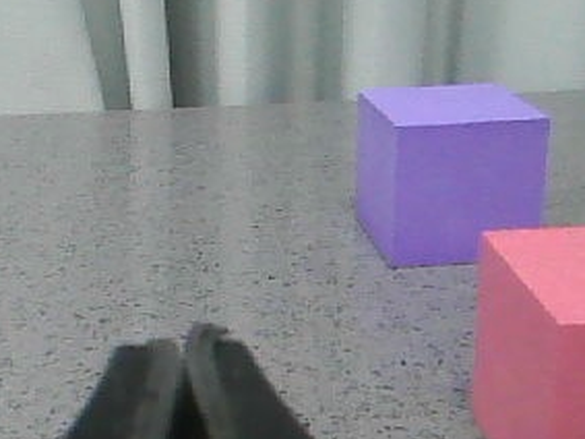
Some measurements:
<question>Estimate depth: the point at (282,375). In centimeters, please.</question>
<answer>33.3 centimeters</answer>
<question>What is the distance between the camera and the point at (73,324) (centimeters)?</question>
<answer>36.5 centimeters</answer>
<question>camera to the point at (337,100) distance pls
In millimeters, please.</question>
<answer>690 millimeters</answer>
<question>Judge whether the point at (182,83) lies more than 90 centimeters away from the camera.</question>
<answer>no</answer>
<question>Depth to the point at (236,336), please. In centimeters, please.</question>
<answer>35.7 centimeters</answer>
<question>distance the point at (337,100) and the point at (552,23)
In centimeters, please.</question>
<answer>14.6 centimeters</answer>
